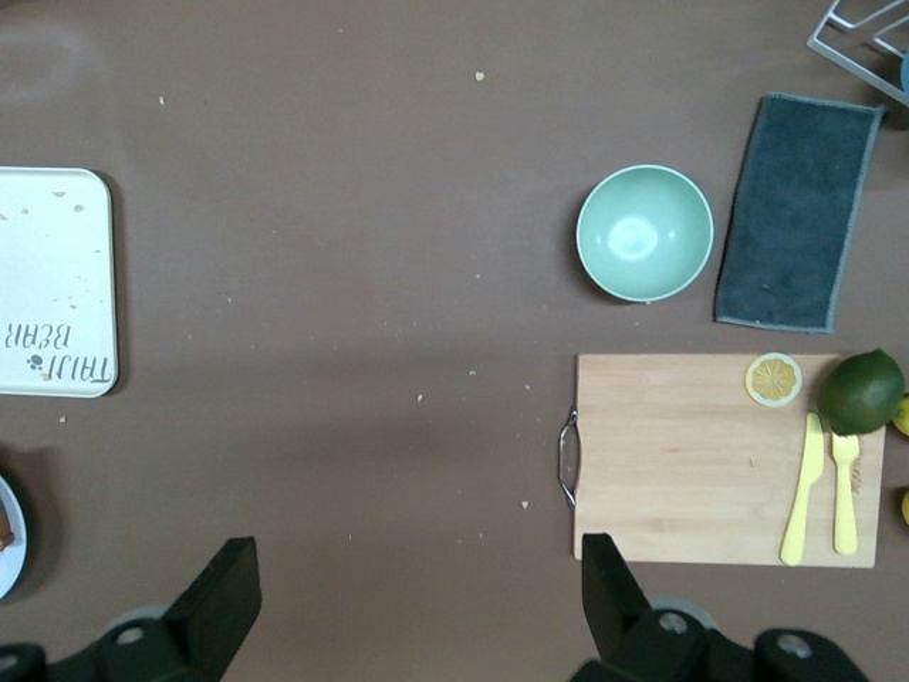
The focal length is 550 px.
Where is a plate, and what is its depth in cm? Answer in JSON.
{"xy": [58, 318], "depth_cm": 65.0}
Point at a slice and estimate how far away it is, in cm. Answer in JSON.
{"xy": [774, 375], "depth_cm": 58.4}
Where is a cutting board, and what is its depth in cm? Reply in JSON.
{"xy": [689, 465], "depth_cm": 60.3}
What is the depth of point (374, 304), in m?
0.622
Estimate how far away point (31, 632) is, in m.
0.701
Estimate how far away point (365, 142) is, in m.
0.602
